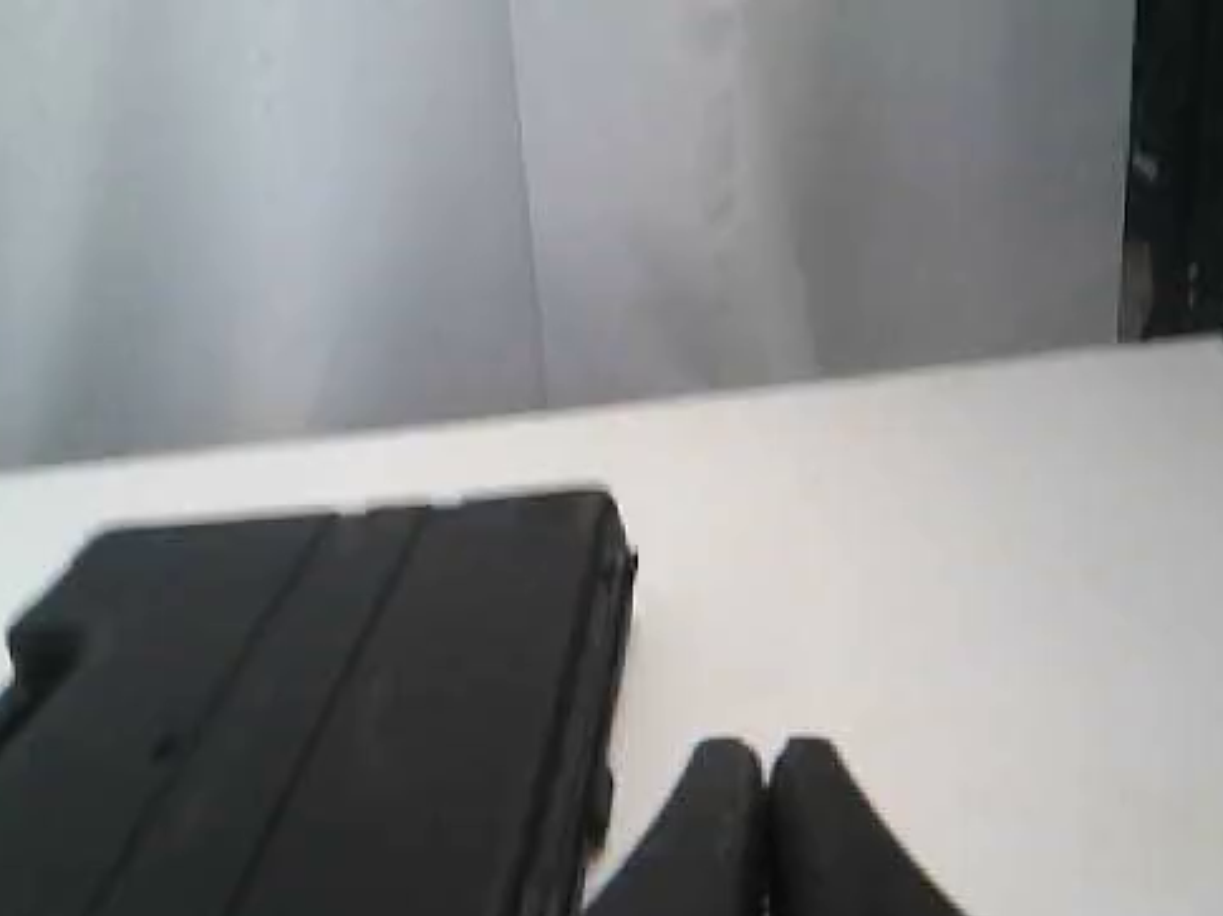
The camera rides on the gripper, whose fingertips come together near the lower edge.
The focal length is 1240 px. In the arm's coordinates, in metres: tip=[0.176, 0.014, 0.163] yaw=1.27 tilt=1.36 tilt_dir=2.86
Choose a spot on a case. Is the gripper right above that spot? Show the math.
Case: pixel (273, 808)
Spot straight below the gripper: below the image
Offset right in the image ≈ -0.144 m
Offset up in the image ≈ 0.175 m
Image right, in the arm's axes = (cos(yaw), sin(yaw)) = (cos(1.27), sin(1.27)) = (0.296, 0.955)
Image up, in the arm's axes = (-sin(yaw), cos(yaw)) = (-0.955, 0.296)
Move = offset right × image right + offset up × image up = -0.144 × (0.296, 0.955) + 0.175 × (-0.955, 0.296) = (-0.210, -0.086) m
New position = tip + move = (0.176, 0.014) + (-0.210, -0.086) = (-0.034, -0.072) m
Length of the move = √((-0.210)² + (-0.086)²) = 0.227 m
Lined up (within 0.02 m)? 0.227 ≥ 0.02, so no
